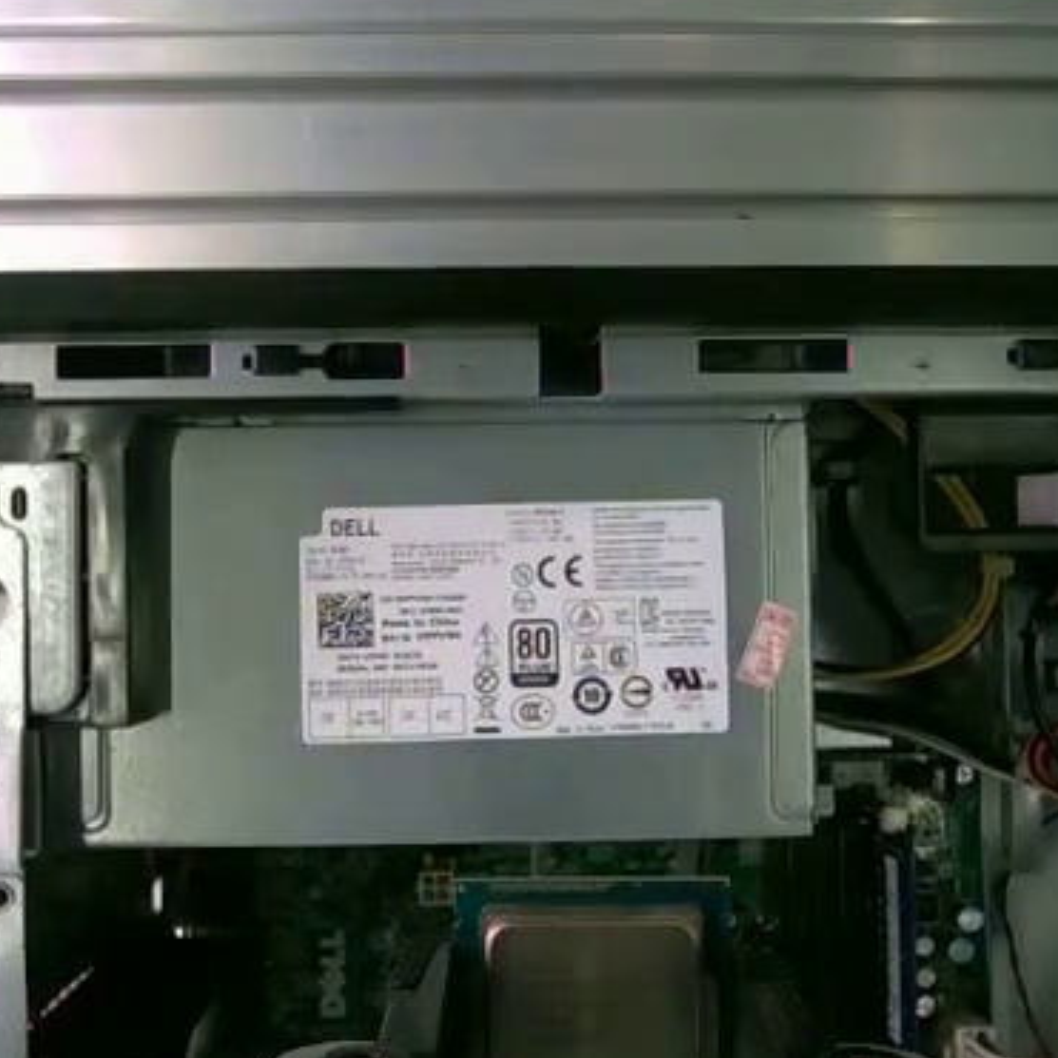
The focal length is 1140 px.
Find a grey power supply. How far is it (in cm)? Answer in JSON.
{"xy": [474, 628], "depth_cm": 20.6}
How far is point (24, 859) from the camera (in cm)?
19.1
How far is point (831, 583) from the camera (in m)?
0.36
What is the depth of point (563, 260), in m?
0.37
